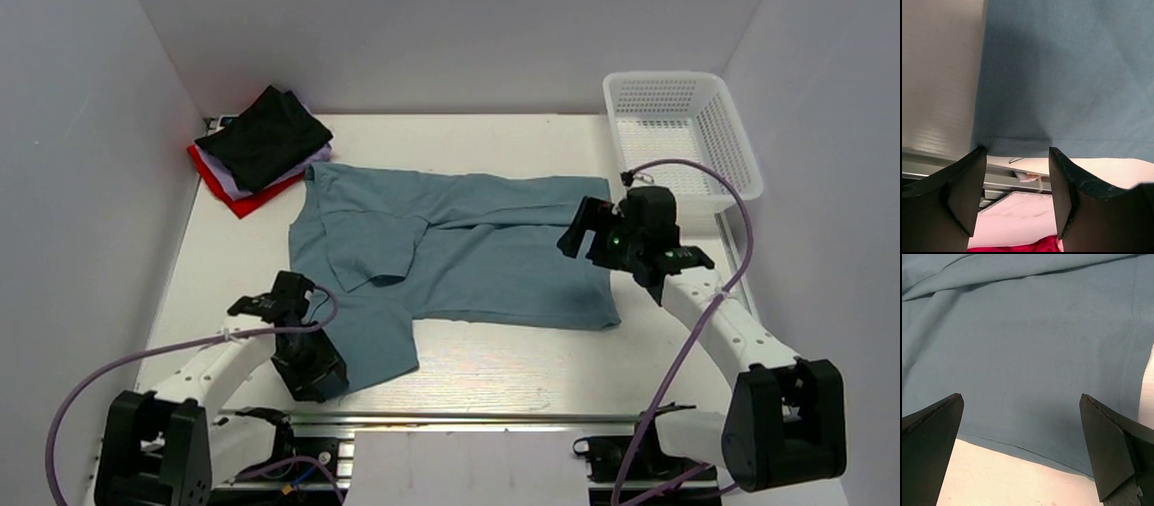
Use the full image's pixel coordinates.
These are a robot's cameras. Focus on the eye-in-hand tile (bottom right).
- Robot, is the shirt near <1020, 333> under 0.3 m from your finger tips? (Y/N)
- Y.
